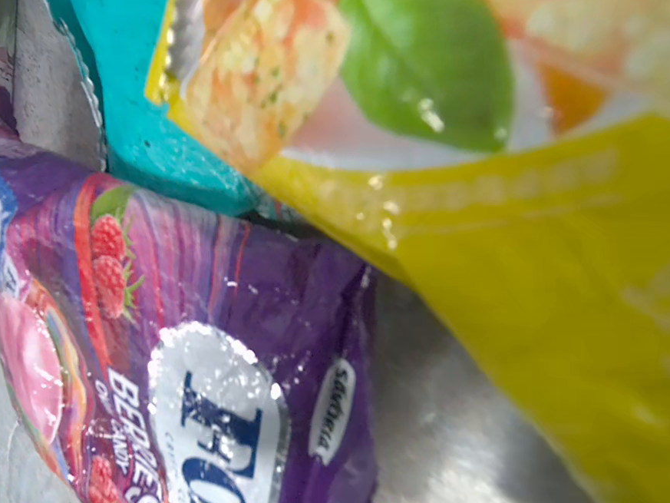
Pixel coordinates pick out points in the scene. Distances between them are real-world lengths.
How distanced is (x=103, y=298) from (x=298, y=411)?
5.0 cm

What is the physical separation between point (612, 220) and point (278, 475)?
0.066 m

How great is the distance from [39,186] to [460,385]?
0.354ft

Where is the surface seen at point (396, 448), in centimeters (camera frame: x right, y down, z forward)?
(1.3, 4.4, 12.4)

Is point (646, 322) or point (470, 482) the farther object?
point (470, 482)

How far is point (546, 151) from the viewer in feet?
0.173

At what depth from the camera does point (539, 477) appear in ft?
0.355

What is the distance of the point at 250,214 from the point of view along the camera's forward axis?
10.6 centimetres

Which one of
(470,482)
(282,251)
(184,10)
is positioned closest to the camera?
(184,10)

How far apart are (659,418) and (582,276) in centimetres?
1.7

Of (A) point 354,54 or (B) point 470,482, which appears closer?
(A) point 354,54

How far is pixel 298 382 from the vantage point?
8.8cm

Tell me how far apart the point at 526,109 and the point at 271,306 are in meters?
0.052

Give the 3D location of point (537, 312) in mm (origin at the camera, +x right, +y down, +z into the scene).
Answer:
(21, 6, 59)

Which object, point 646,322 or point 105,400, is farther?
point 105,400

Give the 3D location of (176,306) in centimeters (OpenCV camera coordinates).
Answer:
(-3.1, 1.0, 9.5)

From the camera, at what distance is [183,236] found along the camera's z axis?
9.6 cm

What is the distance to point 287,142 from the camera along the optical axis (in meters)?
0.065

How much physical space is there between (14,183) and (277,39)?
9.7cm

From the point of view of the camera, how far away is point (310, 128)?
62 millimetres

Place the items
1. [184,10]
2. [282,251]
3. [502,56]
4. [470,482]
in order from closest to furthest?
1. [502,56]
2. [184,10]
3. [282,251]
4. [470,482]

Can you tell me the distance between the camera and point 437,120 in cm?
5.6

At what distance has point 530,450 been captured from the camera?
10.8 centimetres
